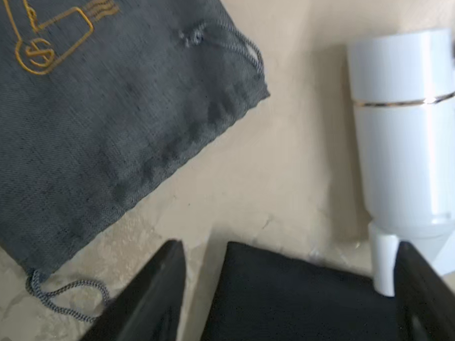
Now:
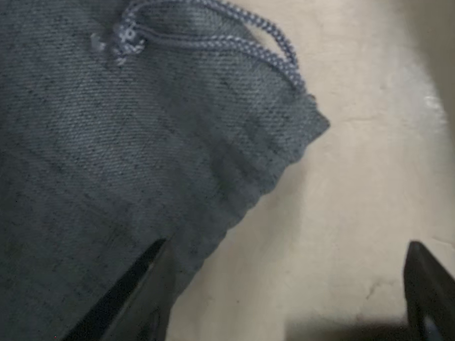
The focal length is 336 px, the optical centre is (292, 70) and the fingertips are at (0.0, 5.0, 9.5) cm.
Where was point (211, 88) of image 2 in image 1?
[226, 65]
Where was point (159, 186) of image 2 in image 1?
[176, 114]
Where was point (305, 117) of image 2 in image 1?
[261, 87]
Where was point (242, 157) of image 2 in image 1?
[228, 100]
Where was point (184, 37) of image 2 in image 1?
[221, 41]
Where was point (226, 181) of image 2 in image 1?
[215, 114]
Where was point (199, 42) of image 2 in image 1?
[227, 45]
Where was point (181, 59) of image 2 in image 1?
[216, 50]
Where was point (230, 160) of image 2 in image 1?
[221, 103]
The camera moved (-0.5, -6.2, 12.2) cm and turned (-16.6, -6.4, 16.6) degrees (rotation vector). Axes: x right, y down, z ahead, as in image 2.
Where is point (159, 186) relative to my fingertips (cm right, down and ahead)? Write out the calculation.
Match in image 1: (176, 114)
Lens distortion: small
Corrected for the turn = (176, 114) rotated by (16.6, 6.4, -16.6) degrees = (220, 42)
Parallax in y = 42 − 186 = -144 px
Pixels from centre = 42 − 70 = -28 px
Depth = (focal length × move down − pixels from centre × move ahead) ÷ parallax = (336 × (-6.2) − (-28) × 12.2) ÷ (-144) = (-2083.2 − (-341.6)) ÷ (-144) = -1741.6 ÷ (-144) = 12.1 cm
Right of the camera ≈ -4.8 cm
Down from the camera ≈ 3.9 cm
Offset = (right, down, depth) − fingertips = (-4.8, 3.9, 12.1) − (0.0, 5.0, 9.5) = (-4.8, -1.1, 2.6) cm
Would closing now pinch that exact spot? no
